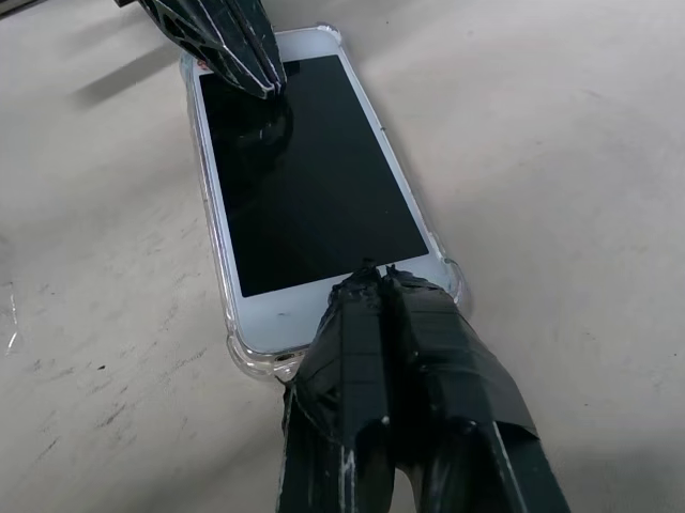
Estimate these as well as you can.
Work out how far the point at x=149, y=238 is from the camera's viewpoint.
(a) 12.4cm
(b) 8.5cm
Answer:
(a) 12.4cm
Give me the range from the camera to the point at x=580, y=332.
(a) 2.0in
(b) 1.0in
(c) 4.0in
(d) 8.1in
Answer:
(c) 4.0in
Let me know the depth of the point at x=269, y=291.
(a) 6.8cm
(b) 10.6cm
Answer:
(b) 10.6cm
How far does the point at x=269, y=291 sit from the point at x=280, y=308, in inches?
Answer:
0.2in
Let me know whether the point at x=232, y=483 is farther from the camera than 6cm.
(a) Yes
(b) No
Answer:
(a) Yes
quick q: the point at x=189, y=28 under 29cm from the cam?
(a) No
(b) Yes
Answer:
(b) Yes
